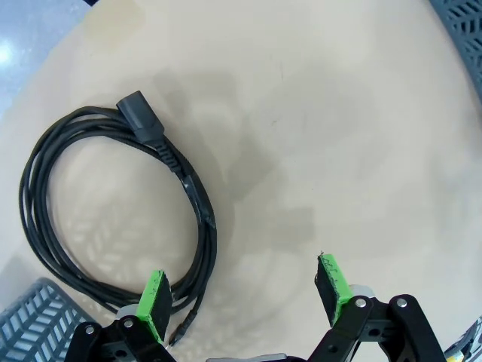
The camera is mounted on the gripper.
The real-world width of the black plug at <138, 124> is close to 17 mm.
The z-distance from the camera to the black plug at <138, 124> is 152 mm.
